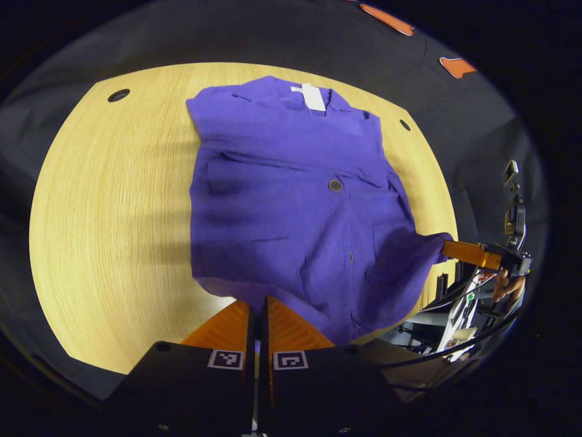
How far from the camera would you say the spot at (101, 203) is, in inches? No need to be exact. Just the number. 7
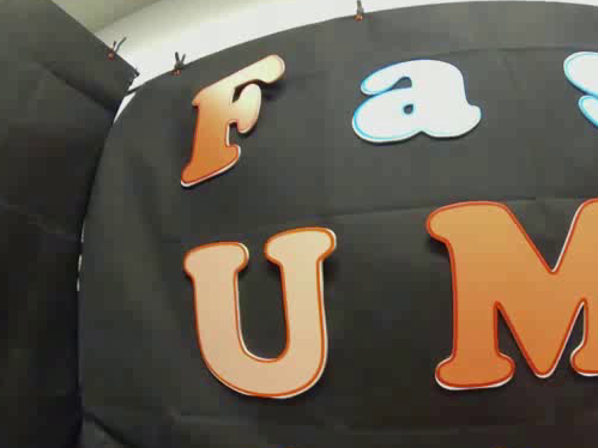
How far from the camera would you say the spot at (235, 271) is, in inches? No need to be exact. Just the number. 13
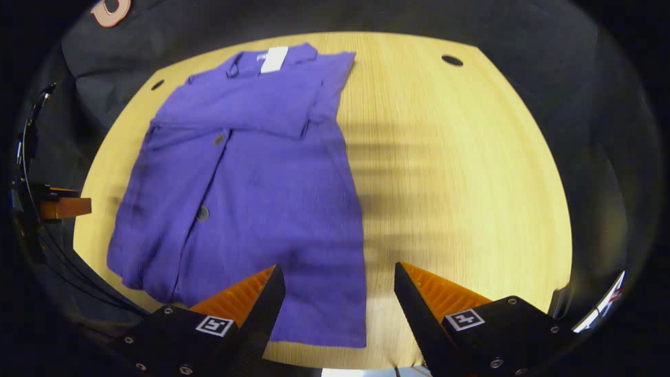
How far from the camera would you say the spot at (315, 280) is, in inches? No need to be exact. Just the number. 8
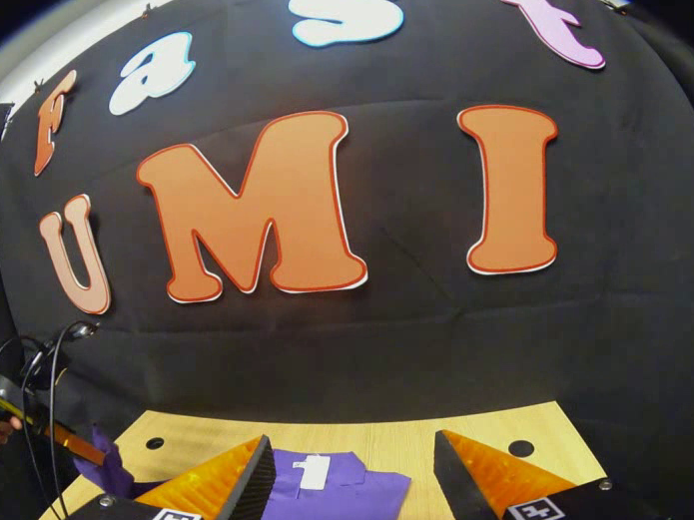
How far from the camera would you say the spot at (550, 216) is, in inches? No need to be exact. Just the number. 17
